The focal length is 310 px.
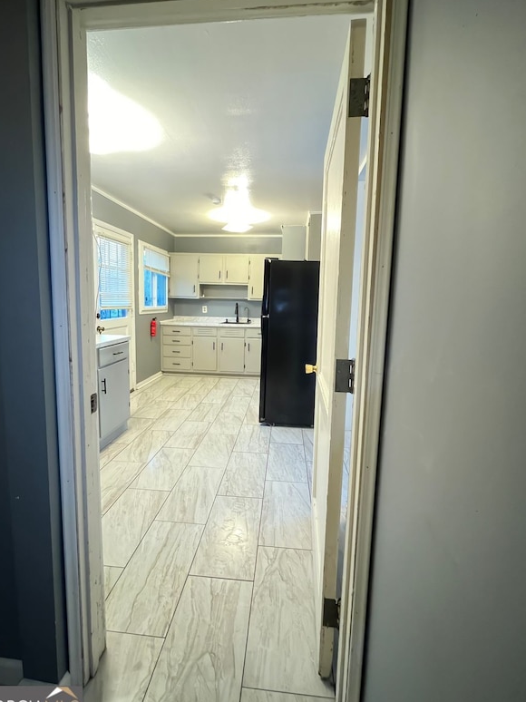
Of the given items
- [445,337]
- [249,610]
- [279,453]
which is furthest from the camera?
[279,453]

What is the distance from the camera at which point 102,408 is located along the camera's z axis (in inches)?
102

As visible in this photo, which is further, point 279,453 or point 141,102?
point 279,453

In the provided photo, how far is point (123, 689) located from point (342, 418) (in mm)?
1168

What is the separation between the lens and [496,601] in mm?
404

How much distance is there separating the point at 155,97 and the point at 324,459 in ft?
7.20

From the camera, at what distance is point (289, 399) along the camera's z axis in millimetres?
3305

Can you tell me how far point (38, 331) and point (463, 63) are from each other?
1.12 m

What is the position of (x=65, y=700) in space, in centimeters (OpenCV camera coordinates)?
(-62, 110, 102)

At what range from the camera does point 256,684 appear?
1117 millimetres

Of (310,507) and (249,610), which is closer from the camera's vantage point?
(249,610)

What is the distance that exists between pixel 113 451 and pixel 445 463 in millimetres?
2781

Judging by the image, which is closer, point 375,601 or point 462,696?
point 462,696

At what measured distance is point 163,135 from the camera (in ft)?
7.10

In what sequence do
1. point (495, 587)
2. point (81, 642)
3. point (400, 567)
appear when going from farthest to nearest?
point (81, 642)
point (400, 567)
point (495, 587)

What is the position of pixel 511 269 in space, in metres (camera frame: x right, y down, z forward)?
(0.31, -0.10, 0.38)

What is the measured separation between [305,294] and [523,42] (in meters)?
2.70

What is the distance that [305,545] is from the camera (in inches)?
67.9

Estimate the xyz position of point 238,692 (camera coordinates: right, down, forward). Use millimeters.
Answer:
(-83, 1140, 1092)

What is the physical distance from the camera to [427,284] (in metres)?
0.61

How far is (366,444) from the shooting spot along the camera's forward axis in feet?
2.87

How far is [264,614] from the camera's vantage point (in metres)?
1.35

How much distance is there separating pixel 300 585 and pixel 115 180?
3608 millimetres
